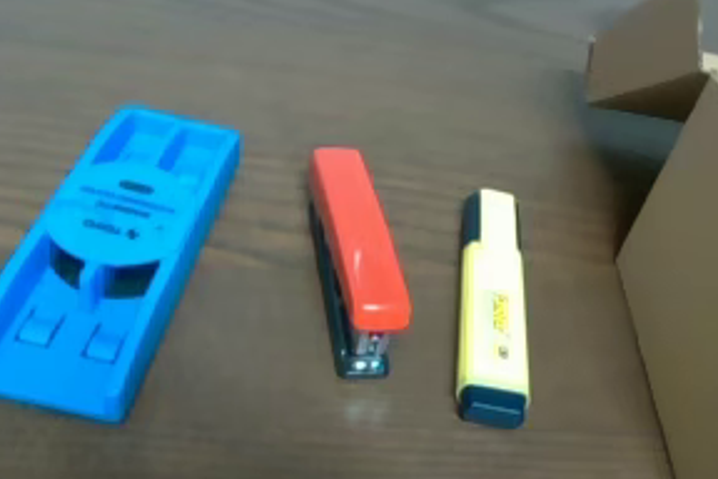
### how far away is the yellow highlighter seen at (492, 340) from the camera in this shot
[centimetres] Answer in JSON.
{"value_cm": 29.6}

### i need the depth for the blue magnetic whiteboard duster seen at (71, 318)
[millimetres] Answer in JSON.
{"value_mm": 271}

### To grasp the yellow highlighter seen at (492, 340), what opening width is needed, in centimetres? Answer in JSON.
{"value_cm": 2.4}

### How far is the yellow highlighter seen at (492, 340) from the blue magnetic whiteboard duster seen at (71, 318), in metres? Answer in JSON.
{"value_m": 0.147}

